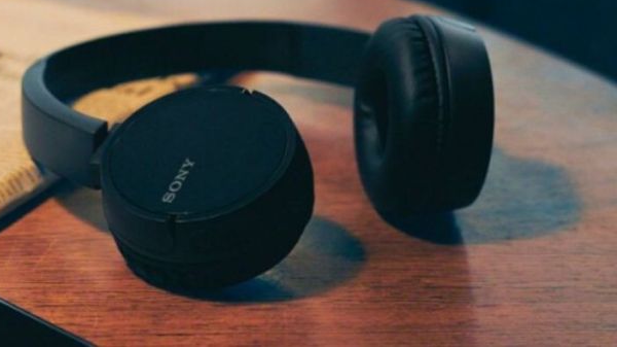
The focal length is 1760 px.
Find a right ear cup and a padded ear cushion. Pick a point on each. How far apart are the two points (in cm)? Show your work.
Right ear cup: pixel (207, 186), depth ≈ 59.9 cm
Padded ear cushion: pixel (400, 119), depth ≈ 61.8 cm
Gap in the image plane ≈ 7.3 cm
Depth gap = 61.8 - 59.9 = 1.9 cm
Distance = √(gap in the image plane² + depth gap²) = √(7.3² + 1.9²) = 7.5 cm
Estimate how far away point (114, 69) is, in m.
0.75
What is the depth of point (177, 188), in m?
0.60
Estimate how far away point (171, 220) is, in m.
0.59
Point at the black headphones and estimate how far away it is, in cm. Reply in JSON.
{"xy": [249, 145], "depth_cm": 61.4}
